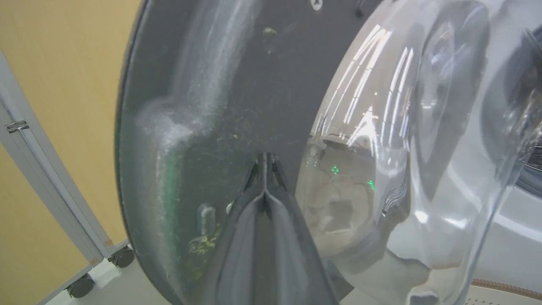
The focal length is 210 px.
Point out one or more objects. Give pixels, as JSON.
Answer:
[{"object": "glass bowl", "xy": [402, 148]}]

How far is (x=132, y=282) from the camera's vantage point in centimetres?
61.0

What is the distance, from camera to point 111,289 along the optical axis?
0.593m
